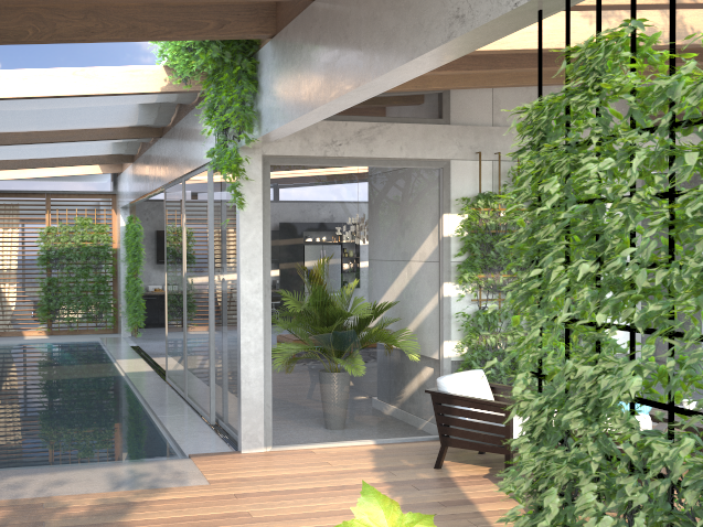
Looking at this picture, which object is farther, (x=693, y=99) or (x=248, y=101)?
(x=248, y=101)

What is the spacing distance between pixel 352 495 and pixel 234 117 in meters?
3.08

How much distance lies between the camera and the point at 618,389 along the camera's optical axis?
3.05 m

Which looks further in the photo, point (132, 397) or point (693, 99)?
point (132, 397)

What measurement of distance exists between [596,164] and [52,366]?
14.0 m

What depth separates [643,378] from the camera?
3.10 metres

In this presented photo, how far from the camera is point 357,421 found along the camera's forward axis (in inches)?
356

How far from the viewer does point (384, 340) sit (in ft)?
29.9

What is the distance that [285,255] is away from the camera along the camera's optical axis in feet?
28.9

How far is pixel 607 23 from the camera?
7.18m

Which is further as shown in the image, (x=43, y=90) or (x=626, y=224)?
(x=43, y=90)

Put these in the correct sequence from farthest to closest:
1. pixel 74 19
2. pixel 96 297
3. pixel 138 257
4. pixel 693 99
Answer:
pixel 96 297 > pixel 138 257 > pixel 74 19 > pixel 693 99

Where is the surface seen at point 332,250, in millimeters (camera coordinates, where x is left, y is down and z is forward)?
(172, -115, 8951)

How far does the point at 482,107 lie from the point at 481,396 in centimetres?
282

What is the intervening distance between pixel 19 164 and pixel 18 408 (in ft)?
22.4

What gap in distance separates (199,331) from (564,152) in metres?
7.83

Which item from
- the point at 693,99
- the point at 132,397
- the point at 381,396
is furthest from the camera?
the point at 132,397

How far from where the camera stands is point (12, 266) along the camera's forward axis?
2139 centimetres

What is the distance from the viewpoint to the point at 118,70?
9.54 m

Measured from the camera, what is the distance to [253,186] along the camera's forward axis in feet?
28.4

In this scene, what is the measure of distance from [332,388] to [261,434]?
2.58 ft

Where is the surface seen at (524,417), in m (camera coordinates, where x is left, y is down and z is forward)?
(-0.64, 0.57, 3.66)

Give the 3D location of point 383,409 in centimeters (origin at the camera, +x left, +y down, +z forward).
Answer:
(-30, 136, 912)
